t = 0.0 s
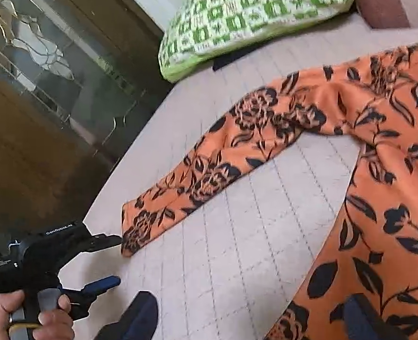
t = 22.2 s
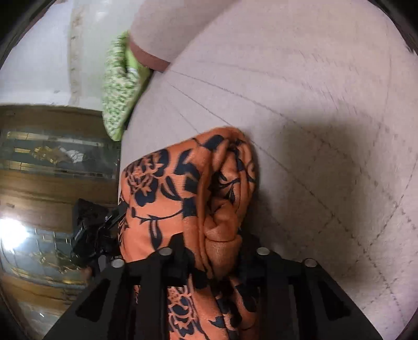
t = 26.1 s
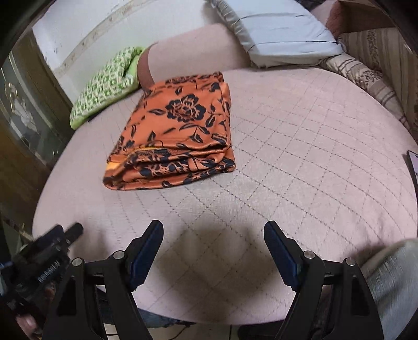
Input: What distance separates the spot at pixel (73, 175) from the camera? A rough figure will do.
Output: About 0.39 m
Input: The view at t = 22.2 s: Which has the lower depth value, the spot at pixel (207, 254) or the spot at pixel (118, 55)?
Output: The spot at pixel (207, 254)
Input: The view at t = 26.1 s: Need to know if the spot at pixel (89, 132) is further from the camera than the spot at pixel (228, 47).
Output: Yep
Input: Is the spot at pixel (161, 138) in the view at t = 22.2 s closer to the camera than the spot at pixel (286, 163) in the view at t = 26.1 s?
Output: Nope
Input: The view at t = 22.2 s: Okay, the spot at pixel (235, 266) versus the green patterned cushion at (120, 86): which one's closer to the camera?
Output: The spot at pixel (235, 266)
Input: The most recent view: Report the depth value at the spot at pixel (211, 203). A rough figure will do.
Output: About 0.20 m
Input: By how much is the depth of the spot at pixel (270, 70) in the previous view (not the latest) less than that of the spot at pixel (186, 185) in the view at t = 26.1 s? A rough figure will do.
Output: 0.11 m
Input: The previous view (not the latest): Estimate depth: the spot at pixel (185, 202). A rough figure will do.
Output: About 0.09 m
